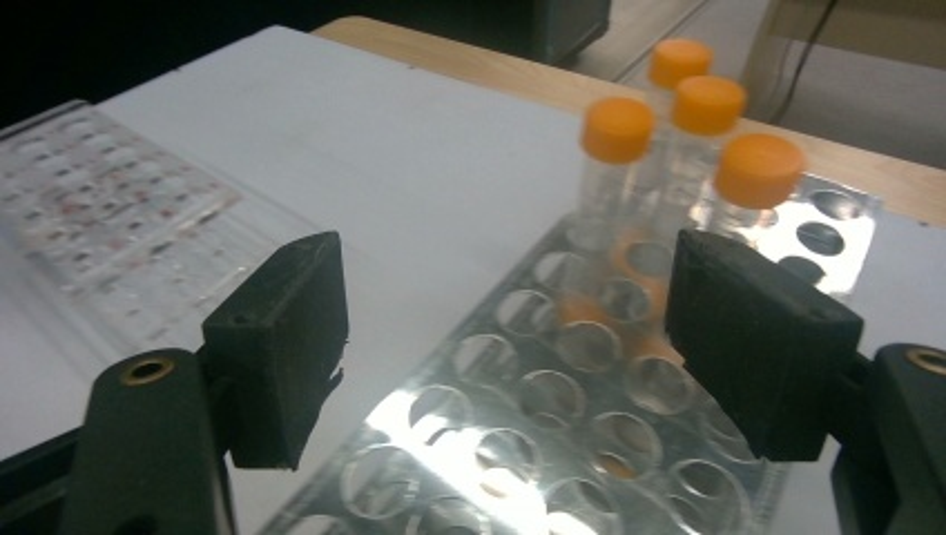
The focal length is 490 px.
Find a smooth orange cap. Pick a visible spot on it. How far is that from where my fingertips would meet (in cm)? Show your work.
Where the fingertips would meet: pixel (510, 295), depth ≈ 11.2 cm
Smooth orange cap: pixel (619, 117), depth ≈ 14.5 cm
Forward = object depth − fingertip depth = 14.5 − 11.2 = 3.3 cm
Right of the fingertips ≈ 3.5 cm
Down from the fingertips ≈ -5.2 cm
Distance = √(forward² + right² + down²) = √(3.3² + 3.5² + (-5.2)²) = 7.1 cm
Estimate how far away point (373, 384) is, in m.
0.232
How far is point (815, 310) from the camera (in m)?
0.071
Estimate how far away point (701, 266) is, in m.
0.090
